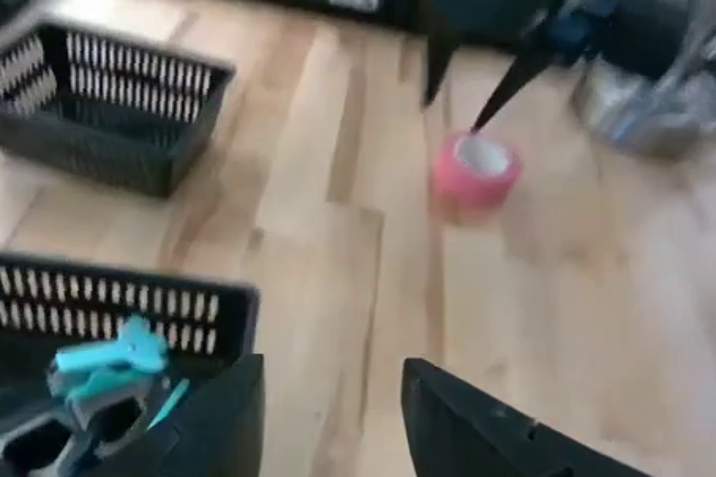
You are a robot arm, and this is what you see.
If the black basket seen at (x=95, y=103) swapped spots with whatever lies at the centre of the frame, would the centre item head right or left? left
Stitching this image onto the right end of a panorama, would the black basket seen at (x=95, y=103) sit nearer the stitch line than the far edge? yes
